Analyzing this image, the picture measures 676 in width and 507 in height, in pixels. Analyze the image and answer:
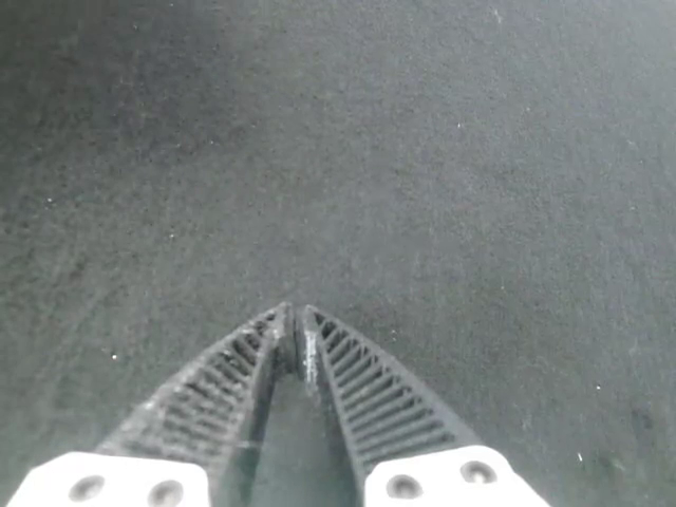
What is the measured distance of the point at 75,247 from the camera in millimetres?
164

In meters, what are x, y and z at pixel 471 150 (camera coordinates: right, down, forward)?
(0.066, -0.046, 0.227)

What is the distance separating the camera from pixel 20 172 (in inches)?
6.63

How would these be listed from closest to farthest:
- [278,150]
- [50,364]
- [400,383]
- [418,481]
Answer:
[418,481] → [400,383] → [50,364] → [278,150]

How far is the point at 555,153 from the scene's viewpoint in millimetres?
240

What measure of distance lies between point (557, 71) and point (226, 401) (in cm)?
25.5

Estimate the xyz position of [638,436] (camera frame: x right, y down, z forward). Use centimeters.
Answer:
(12.3, 7.6, 19.2)

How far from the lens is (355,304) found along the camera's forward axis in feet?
0.600

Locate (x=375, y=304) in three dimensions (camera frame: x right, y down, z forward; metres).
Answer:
(0.017, 0.022, 0.185)

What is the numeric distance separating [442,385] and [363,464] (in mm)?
102

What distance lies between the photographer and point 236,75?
8.21 inches

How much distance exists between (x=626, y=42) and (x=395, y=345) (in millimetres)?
250

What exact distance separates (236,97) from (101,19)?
0.211 feet

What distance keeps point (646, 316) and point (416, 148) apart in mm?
128

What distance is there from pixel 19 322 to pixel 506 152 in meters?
0.211

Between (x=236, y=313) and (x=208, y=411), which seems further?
(x=236, y=313)

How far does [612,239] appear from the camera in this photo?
0.228 metres

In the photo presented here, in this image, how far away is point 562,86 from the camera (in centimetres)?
26.1

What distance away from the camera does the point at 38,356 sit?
149 millimetres

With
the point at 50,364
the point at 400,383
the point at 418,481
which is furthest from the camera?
the point at 50,364

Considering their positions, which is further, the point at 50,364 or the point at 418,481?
the point at 50,364

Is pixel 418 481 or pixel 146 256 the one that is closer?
pixel 418 481

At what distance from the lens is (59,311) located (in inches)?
6.12
